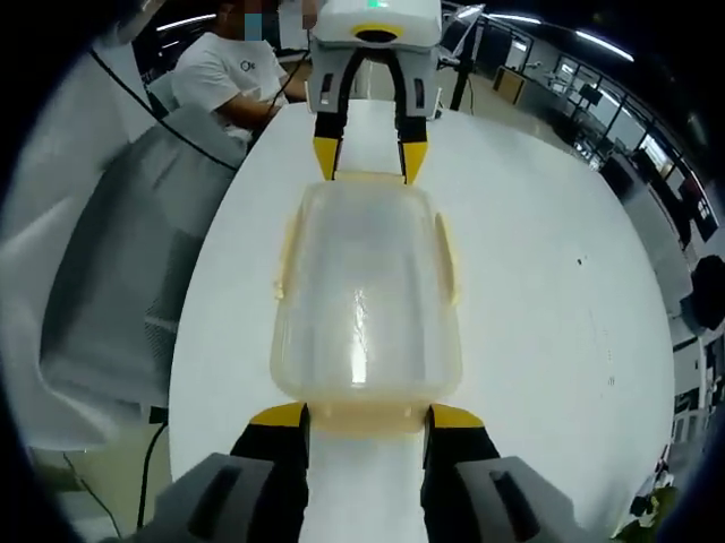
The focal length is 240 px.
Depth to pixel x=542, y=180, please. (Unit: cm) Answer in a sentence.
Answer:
Looking through the camera, pixel x=542, y=180 is about 37.8 cm away.
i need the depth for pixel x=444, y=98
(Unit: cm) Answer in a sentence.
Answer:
Along the camera's viewing axis, pixel x=444, y=98 is 199.5 cm out.
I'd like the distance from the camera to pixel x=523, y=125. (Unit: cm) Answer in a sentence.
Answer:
Measured from the camera, pixel x=523, y=125 is 222.8 cm away.
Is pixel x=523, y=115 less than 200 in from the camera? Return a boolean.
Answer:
true
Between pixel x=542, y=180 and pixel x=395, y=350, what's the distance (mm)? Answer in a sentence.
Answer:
Pixel x=395, y=350 lies at a distance from pixel x=542, y=180 of about 513 mm.
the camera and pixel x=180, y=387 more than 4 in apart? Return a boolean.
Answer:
true
